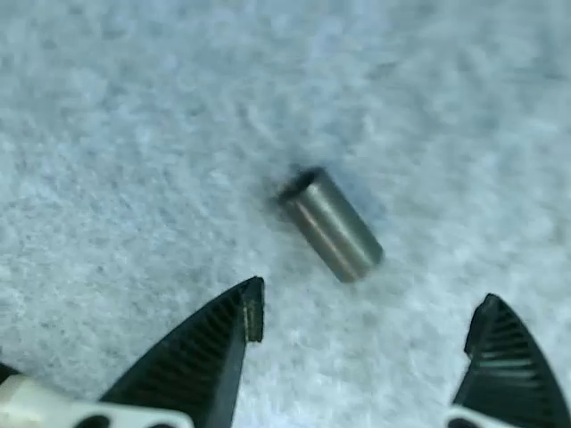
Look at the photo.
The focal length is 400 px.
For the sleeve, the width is 0.018 metres.
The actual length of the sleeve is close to 0.038 metres.
